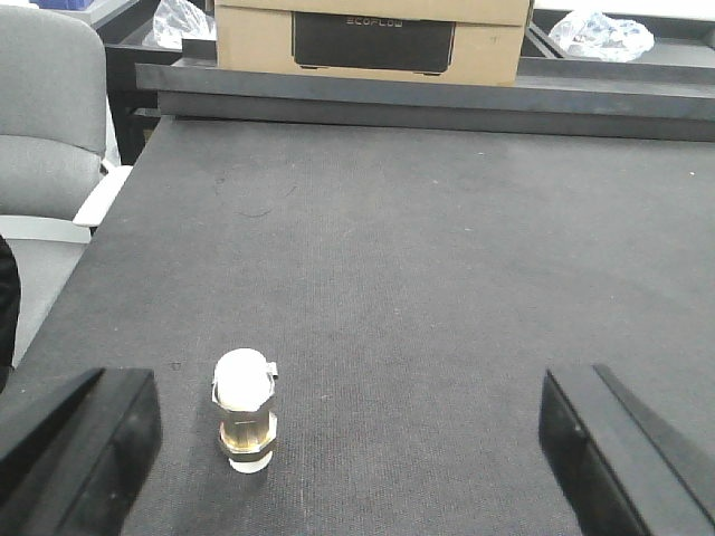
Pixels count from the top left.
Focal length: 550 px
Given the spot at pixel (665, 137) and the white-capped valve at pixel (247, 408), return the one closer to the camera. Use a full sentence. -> Measured from the camera, the closer of the spot at pixel (665, 137) and the white-capped valve at pixel (247, 408) is the white-capped valve at pixel (247, 408).
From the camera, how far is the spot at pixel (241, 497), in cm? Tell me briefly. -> The depth of the spot at pixel (241, 497) is 38.5 cm.
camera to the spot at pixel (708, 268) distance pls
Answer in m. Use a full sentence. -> The estimated depth of the spot at pixel (708, 268) from the camera is 0.644 m.
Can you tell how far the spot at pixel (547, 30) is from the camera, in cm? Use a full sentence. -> The spot at pixel (547, 30) has a depth from the camera of 175.1 cm.
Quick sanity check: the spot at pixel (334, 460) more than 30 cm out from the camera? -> Yes.
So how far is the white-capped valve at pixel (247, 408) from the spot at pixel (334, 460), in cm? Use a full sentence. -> Going straight from the white-capped valve at pixel (247, 408) to the spot at pixel (334, 460) covers 9.5 cm.
